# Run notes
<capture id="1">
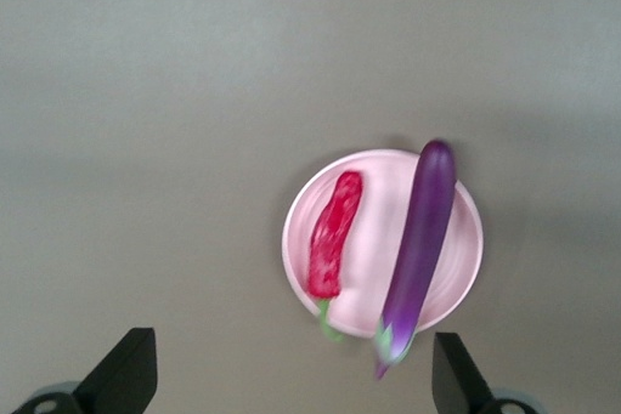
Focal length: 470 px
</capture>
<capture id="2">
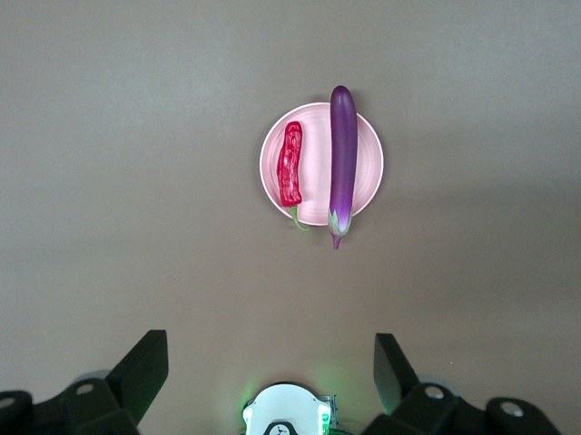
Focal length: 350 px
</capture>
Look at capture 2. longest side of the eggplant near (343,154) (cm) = 23
